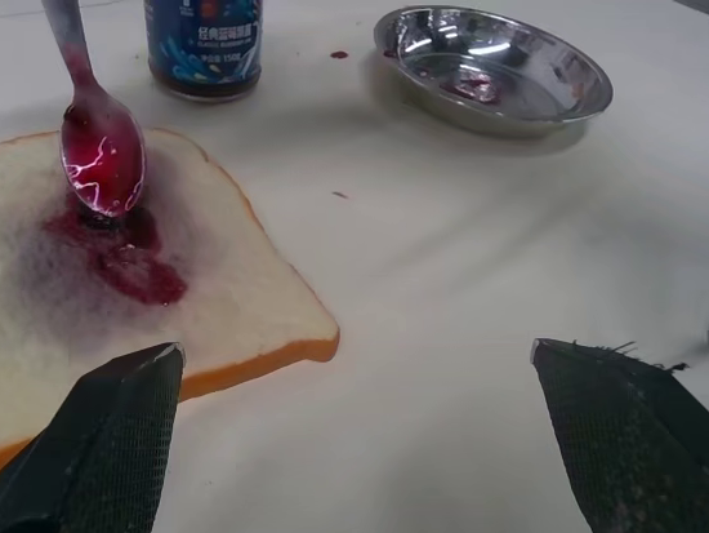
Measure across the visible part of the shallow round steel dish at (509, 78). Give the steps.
Physical size ≈ 13.7 cm
Edges: (376, 43), (607, 105)
Size in pixels = √((607 − 376)² + (105 − 43)²) = 239 px
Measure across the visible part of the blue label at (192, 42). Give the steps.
Physical size ≈ 5.5 cm
Edges: (148, 42), (259, 42)
Size in pixels = 259 − 148 = 111 px
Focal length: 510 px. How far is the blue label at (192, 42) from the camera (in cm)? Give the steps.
Distance = focal length × physical size ÷ size in pixels = 510 × 5.5 ÷ 111 = 25.3 cm
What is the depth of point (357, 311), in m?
0.19
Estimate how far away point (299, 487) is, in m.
0.14
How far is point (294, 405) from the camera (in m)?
0.16
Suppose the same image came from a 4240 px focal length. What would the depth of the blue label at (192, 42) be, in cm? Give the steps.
Distance = focal length × physical size ÷ size in pixels = 4240 × 5.5 ÷ 111 = 210.1 cm
